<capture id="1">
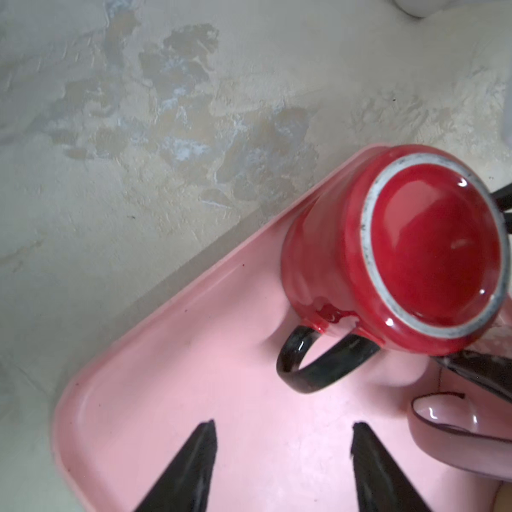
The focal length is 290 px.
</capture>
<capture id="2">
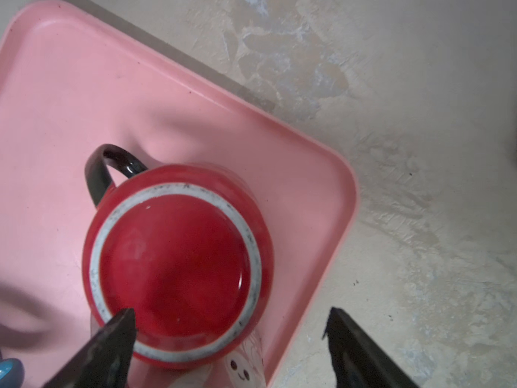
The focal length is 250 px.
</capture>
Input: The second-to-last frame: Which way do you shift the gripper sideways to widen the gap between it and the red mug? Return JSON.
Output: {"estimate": "left"}
